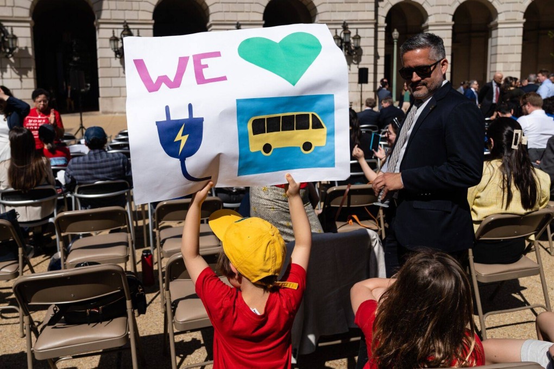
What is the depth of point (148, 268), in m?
4.78
